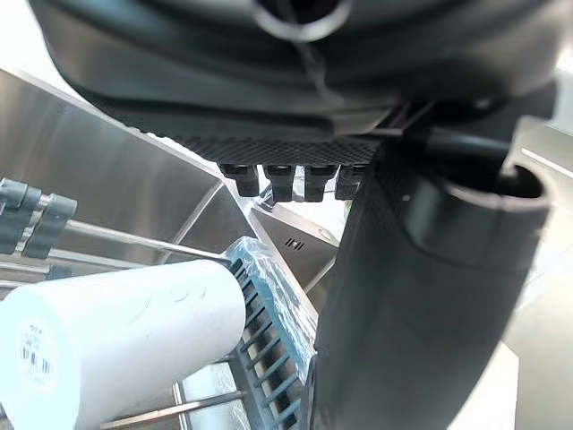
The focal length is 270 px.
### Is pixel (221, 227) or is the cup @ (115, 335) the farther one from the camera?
pixel (221, 227)

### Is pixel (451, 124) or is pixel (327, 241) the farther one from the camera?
pixel (327, 241)

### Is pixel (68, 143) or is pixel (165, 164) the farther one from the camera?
pixel (165, 164)

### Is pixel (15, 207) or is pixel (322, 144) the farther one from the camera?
pixel (15, 207)

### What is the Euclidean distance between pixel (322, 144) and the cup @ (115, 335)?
127 millimeters

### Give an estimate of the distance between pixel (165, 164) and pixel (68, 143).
102 millimeters

